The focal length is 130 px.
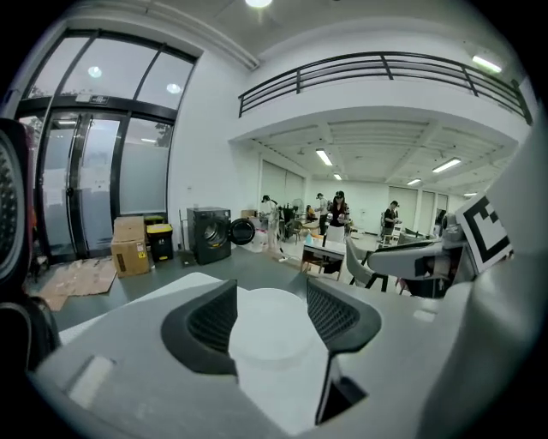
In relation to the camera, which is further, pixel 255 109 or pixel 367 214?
pixel 367 214

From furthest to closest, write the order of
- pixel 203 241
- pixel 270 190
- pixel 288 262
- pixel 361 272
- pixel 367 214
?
pixel 367 214 → pixel 270 190 → pixel 288 262 → pixel 203 241 → pixel 361 272

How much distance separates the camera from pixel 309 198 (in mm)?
6349

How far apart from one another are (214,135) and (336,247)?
3122 millimetres

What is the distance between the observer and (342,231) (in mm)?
2179

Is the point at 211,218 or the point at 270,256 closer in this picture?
the point at 211,218

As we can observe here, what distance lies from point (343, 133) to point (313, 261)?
2631 millimetres

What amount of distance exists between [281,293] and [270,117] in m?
2.52

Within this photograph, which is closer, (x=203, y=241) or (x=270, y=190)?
(x=203, y=241)

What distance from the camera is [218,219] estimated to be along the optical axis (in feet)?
6.40

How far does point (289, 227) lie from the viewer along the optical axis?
4355mm

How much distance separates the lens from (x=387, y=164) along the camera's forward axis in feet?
10.37

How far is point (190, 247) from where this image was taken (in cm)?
194.5

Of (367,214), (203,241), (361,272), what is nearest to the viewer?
(361,272)

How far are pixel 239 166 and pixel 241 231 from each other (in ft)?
5.82

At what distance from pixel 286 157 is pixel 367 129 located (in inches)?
118.33

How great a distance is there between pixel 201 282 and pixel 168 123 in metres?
3.03

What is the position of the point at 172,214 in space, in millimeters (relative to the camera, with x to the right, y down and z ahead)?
(-1856, -57, 2025)

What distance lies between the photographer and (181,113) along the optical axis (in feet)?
5.61

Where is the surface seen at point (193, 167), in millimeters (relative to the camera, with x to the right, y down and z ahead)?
(-1553, -973, 2172)

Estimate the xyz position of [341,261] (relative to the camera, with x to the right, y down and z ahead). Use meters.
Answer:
(0.907, 0.579, 1.567)

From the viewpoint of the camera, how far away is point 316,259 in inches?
72.82

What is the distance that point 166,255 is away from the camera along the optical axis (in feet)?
5.63

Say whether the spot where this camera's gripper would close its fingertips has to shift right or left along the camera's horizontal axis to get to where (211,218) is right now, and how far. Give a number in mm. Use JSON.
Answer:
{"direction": "left", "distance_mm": 948}

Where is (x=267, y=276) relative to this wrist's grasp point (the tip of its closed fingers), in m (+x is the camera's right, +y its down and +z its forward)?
(-0.094, 0.810, 1.692)

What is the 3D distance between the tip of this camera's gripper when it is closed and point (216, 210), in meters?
2.03

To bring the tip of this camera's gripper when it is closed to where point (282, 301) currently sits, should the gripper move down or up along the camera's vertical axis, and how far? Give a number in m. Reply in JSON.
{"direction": "down", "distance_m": 0.216}
